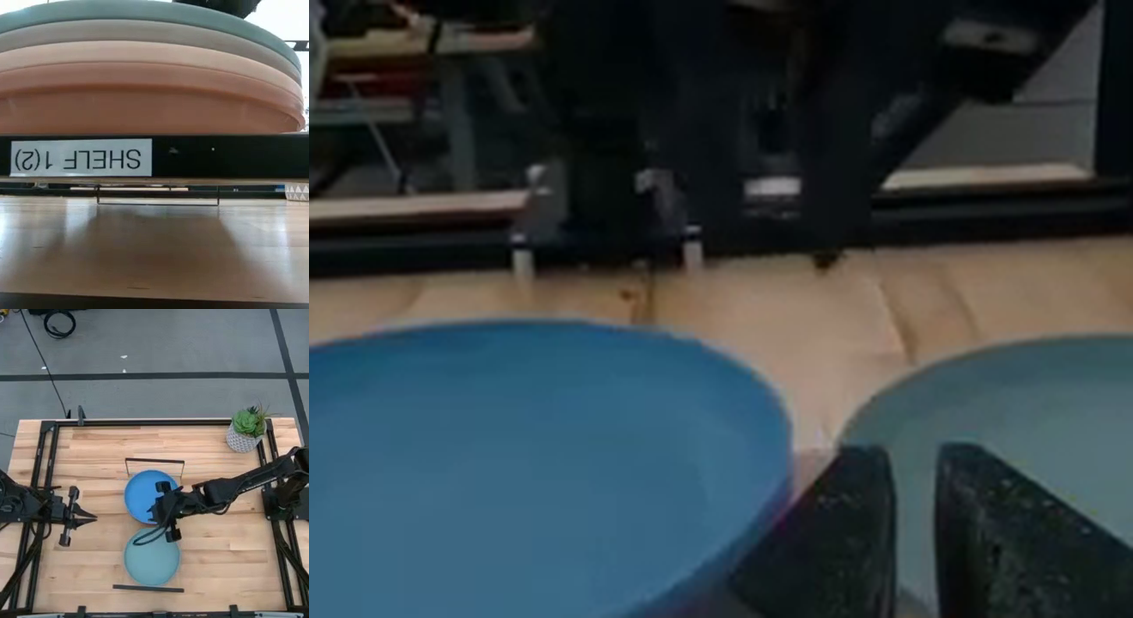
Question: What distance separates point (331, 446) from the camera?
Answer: 35.5 cm, roughly.

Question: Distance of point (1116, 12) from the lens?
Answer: That's 73.4 cm.

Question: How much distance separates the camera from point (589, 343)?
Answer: The depth is 38.3 cm.

